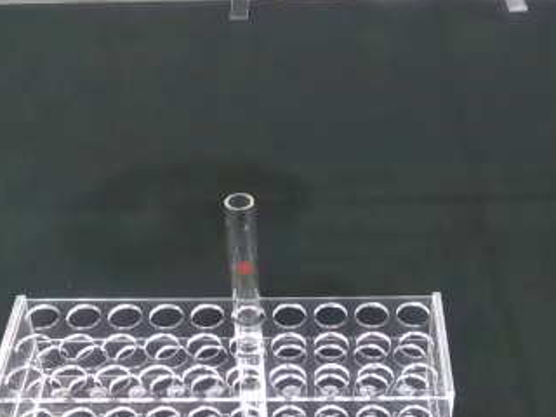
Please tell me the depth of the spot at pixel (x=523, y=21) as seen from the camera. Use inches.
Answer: 40.3 in.
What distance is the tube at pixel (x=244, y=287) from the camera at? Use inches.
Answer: 23.9 in.
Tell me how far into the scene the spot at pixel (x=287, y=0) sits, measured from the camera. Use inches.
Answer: 41.9 in.
